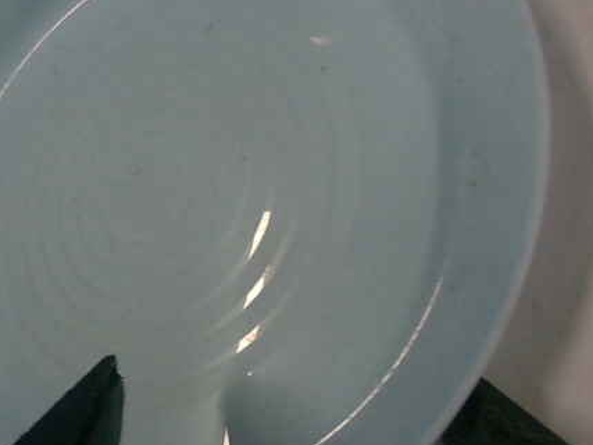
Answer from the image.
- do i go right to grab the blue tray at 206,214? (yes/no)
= no
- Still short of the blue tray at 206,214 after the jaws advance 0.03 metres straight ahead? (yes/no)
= yes
